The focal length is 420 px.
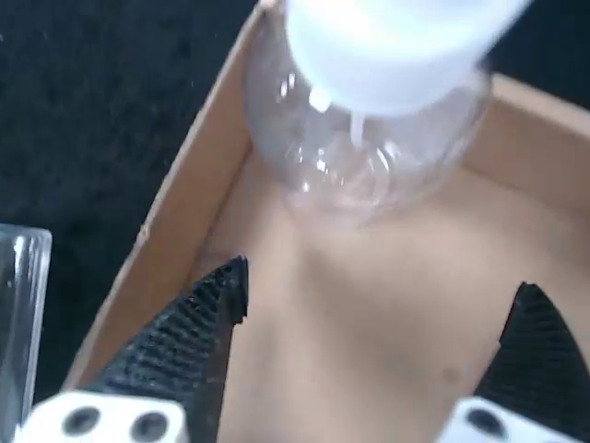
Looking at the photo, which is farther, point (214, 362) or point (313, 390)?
point (313, 390)

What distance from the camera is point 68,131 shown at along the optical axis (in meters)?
0.170

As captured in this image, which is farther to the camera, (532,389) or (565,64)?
(565,64)

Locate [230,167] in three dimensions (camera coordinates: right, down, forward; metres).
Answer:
(-0.021, -0.018, 0.152)

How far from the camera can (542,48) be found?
15.8cm

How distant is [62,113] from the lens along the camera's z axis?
0.171 meters

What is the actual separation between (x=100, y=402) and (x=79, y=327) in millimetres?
97

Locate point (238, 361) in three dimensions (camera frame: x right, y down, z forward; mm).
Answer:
(-19, 54, 157)

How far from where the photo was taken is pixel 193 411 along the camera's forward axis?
0.081 m

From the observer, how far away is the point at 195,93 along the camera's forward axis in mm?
168

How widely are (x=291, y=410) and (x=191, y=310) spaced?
0.072 meters

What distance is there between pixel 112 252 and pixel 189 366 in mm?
90

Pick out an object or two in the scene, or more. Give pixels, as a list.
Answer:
- clear plastic bottle [359, 166]

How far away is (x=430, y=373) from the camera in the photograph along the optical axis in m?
0.152

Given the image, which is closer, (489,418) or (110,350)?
(489,418)

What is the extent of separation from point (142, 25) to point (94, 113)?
41mm

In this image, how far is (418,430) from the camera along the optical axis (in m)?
0.151

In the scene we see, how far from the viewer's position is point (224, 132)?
0.133 metres
